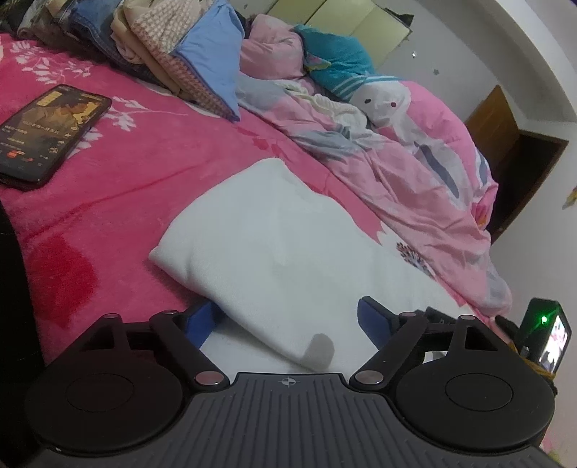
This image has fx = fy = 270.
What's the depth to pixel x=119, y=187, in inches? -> approximately 6.1 in
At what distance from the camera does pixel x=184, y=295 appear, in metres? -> approximately 0.138 m
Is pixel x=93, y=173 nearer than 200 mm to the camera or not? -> yes
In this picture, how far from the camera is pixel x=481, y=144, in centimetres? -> approximately 201.8 cm
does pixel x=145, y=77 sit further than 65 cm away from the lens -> no
